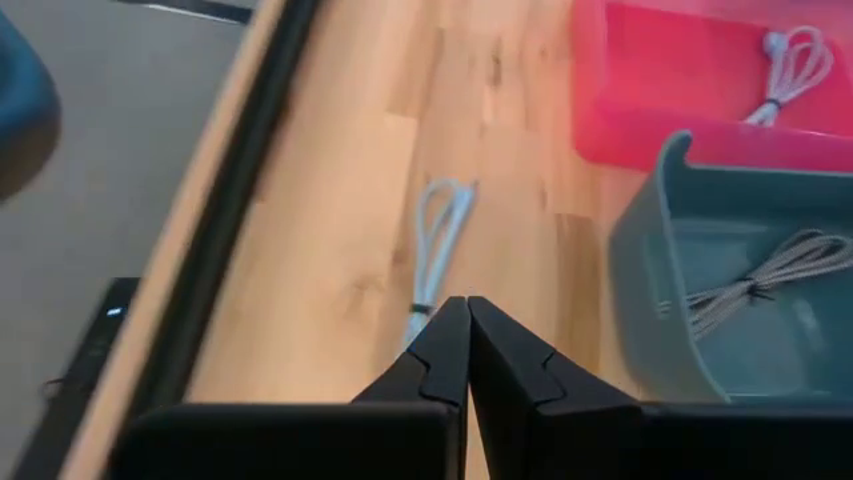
how much do i slide the jaws over and up or down so they're lined up on the pink bin seen at (671, 68)
[m] Answer in JSON. Count right and down as positive.
Answer:
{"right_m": 0.183, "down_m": -0.071}
What is the separation between the fingertips and the teal bin seen at (709, 218), in m? Answer in JSON.
Answer:
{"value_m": 0.258}
How far ahead along the tool axis is the pink bin seen at (671, 68) from the TCP, in m? Answer in JSON.
Answer:
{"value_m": 0.276}
